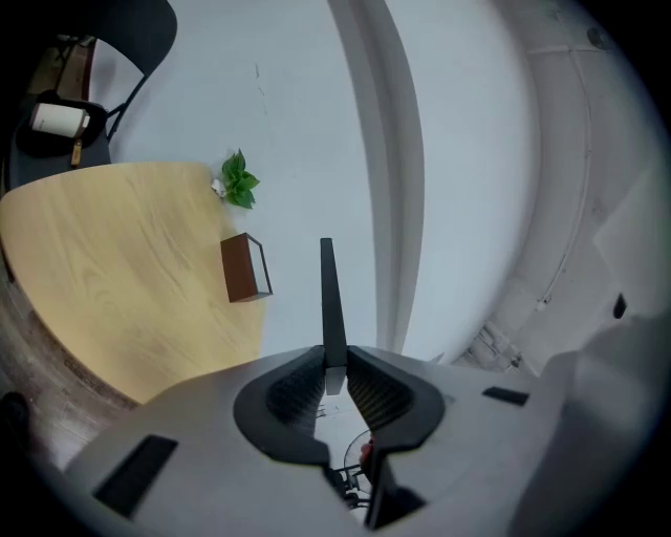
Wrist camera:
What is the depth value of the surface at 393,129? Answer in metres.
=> Roughly 0.530 meters.
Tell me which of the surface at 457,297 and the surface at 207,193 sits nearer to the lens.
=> The surface at 207,193.
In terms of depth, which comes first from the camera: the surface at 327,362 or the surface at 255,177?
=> The surface at 327,362.
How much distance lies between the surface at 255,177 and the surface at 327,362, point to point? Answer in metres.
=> Roughly 0.628 meters.
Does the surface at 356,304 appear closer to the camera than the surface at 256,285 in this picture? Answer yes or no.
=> No.
